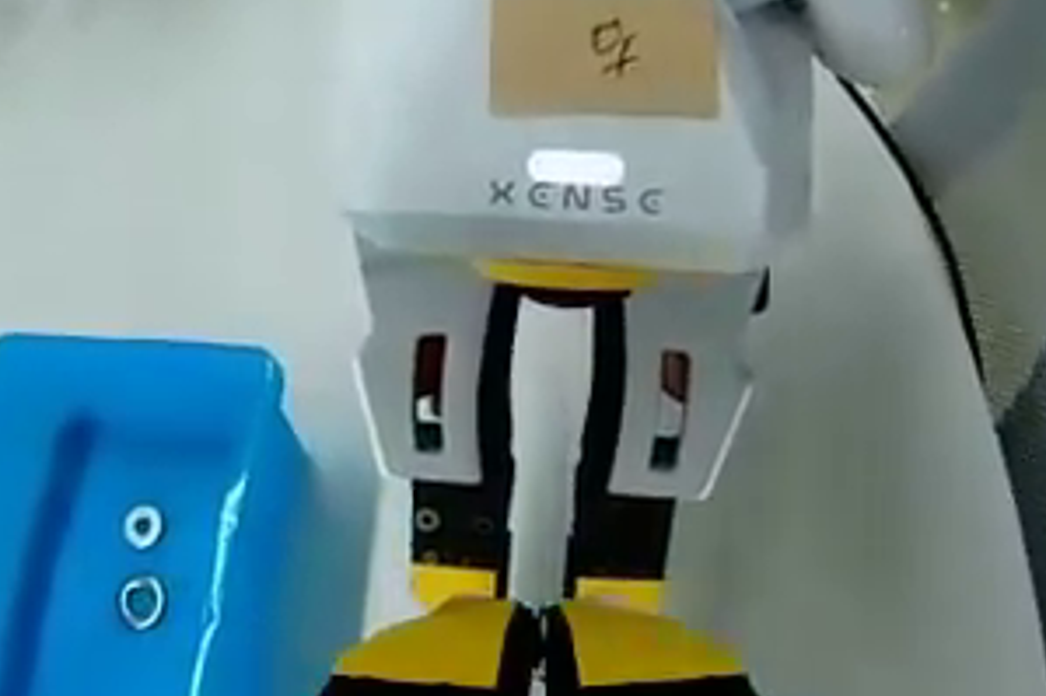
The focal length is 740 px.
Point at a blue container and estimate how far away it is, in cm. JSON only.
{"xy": [92, 589], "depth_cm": 20.6}
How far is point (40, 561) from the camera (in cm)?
21.0
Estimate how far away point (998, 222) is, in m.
0.30
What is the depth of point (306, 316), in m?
0.28
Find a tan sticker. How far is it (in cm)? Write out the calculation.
Position in the image: (575, 47)
Edge pixels: (491, 52), (718, 52)
Size in the image = 718 − 491 = 227 px
True size ≈ 2.6 cm
Depth = focal length × true size / size in the image = 740 × 2.6 / 227 = 8.5 cm
